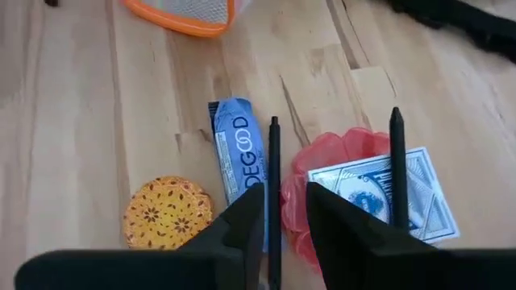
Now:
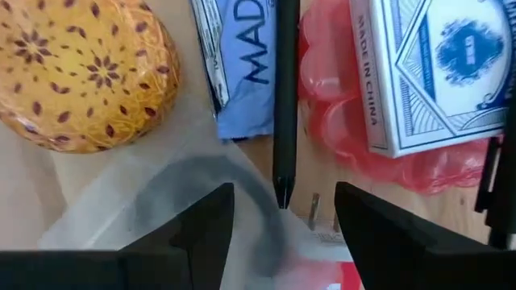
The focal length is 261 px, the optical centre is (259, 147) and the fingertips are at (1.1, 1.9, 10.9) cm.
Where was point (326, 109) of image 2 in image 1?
[299, 235]
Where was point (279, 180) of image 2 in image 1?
[272, 280]
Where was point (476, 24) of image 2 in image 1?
[365, 192]
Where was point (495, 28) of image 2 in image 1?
[376, 194]
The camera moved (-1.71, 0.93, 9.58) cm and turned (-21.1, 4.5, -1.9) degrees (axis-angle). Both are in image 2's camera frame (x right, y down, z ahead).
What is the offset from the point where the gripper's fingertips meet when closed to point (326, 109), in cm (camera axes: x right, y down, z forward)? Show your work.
In image 1: (299, 235)
Lens distortion: small
With the camera's turn undone = (299, 235) rotated by (21.1, -4.5, 1.9) degrees = (275, 136)
Disparity in x = 275 − 326 = -51 px
Pixels from centre = 275 − 259 = 16 px
Depth = (focal length × move right − pixels from centre × move ahead) / disparity = (261 × (-1.71) − 16 × 9.58) / (-51) = (-446.31 − 153.28) / (-51) = -599.59 / (-51) = 11.8 cm
Right of the camera = (x − centre x) × depth / focal length = (326 − 259) × 11.8 / 261 = 3.0 cm
Down from the camera = (y − centre y) × depth / focal length = (109 − 147) × 11.8 / 261 = -1.7 cm
Offset = (right, down, depth) − fingertips = (3.0, -1.7, 11.8) − (1.1, 1.9, 10.9) = (1.9, -3.6, 0.9) cm
Between the fingers? no
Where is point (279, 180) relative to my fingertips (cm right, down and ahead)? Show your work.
In image 1: (272, 280)
Lens distortion: small
With the camera's turn undone = (272, 280) rotated by (21.1, -4.5, 1.9) degrees = (249, 174)
Disparity in x = 249 − 279 = -30 px
Pixels from centre = 249 − 259 = -10 px
Depth = (focal length × move right − pixels from centre × move ahead) / disparity = (261 × (-1.71) − (-10) × 9.58) / (-30) = (-446.31 − (-95.8)) / (-30) = -350.51 / (-30) = 11.7 cm
Right of the camera = (x − centre x) × depth / focal length = (279 − 259) × 11.7 / 261 = 0.9 cm
Down from the camera = (y − centre y) × depth / focal length = (180 − 147) × 11.7 / 261 = 1.5 cm
Offset = (right, down, depth) − fingertips = (0.9, 1.5, 11.7) − (1.1, 1.9, 10.9) = (-0.2, -0.4, 0.8) cm
Between the fingers? maybe
